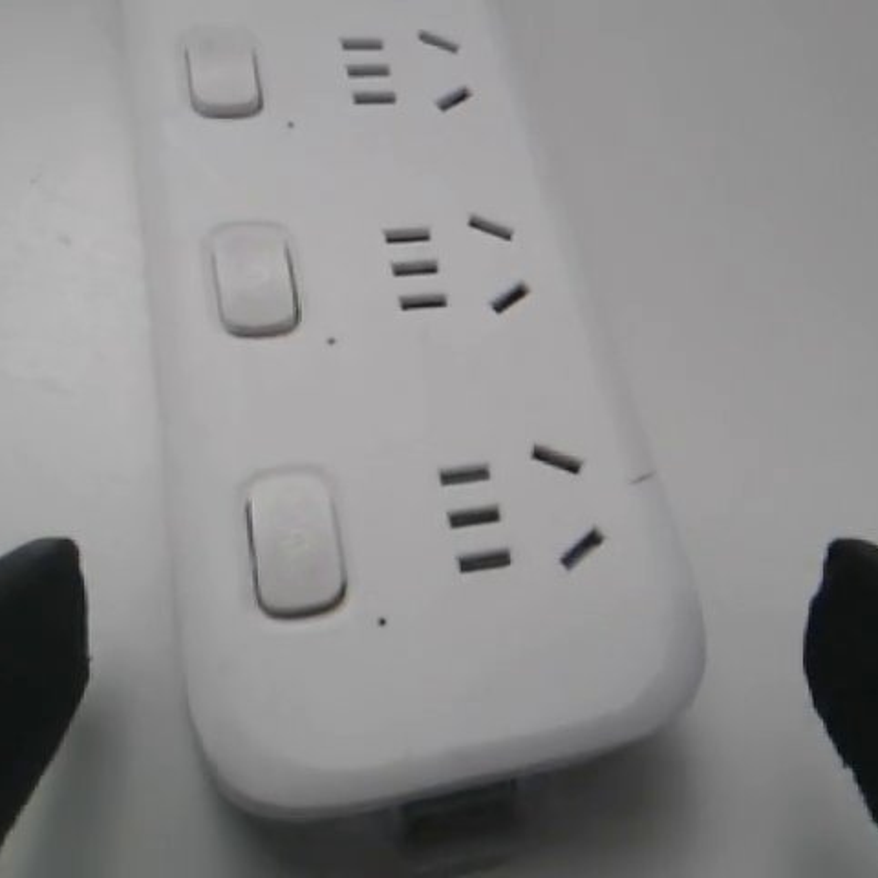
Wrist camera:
If you were moving the switch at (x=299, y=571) instead, would you move it left or right, as the camera sees it, to put it dead centre?
right
Does a push to the right in the image carry the power strip away from or toward the switch?
away from
